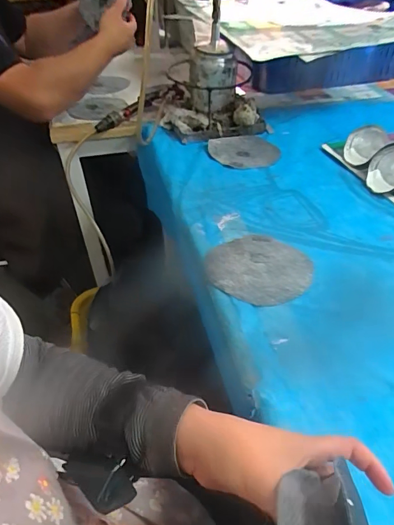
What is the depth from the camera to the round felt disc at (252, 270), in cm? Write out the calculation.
Opposite edges: (210, 250), (305, 291)
Actual size across the line of sight ≈ 14.8 cm
Apparent size = √((305 − 210)² + (291 − 250)²) = 103 px
Focal length ≈ 390 px
Depth = focal length × actual size ÷ apparent size = 390 × 14.8 ÷ 103 = 56.0 cm
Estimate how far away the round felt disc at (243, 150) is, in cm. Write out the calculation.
Opposite edges: (207, 152), (280, 152)
Actual size across the line of sight ≈ 14.8 cm
Apparent size = 280 − 207 = 73 px
Depth = focal length × actual size ÷ apparent size = 390 × 14.8 ÷ 73 = 79.1 cm
